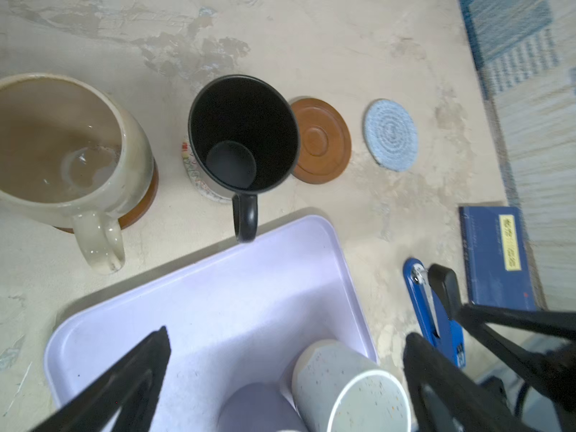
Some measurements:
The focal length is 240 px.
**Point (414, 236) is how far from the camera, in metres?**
0.374 metres or so.

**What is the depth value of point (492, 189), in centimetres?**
The depth is 45.8 centimetres.

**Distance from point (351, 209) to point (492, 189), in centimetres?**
32.7 centimetres or so.

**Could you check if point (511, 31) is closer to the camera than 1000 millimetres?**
Yes.

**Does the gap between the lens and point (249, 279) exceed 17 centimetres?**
Yes.

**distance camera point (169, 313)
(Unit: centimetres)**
Point (169, 313) sits about 24.8 centimetres away.

